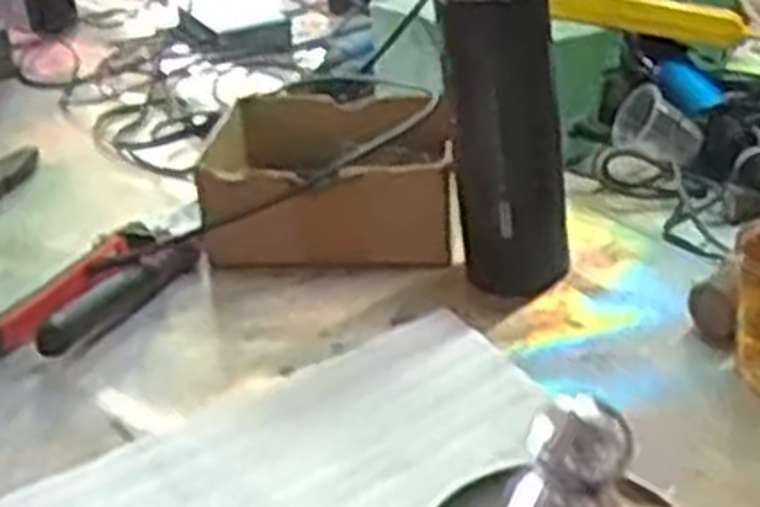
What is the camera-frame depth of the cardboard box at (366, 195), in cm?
80.4
